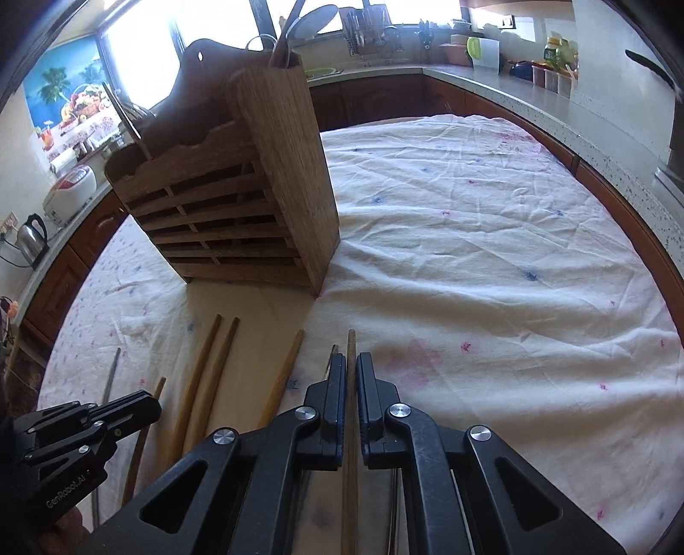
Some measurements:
Operator: does the camera sit more than 2.8 inches from the spot at pixel 151,225
(yes/no)
Robot: yes
Operator: Which one is closer up, the spot at pixel 520,381 or the spot at pixel 547,305?
Robot: Going with the spot at pixel 520,381.
Operator: Along the viewing direction, how far away is the spot at pixel 290,109?
Robot: It's roughly 4.2 inches from the lens.
Operator: What's the distance between the spot at pixel 290,109 and the spot at pixel 520,381?
Robot: Roughly 7.1 inches in a straight line.
Operator: Estimate the distance between the camera and the spot at pixel 505,403.
Robot: The camera is 4.2 inches from the spot at pixel 505,403.
Operator: Measure the spot at pixel 273,395 to the spot at pixel 167,409, straight line.
Robot: 3.4 inches
Operator: Under 10 inches from the camera, the spot at pixel 273,395? (yes/no)
Robot: yes
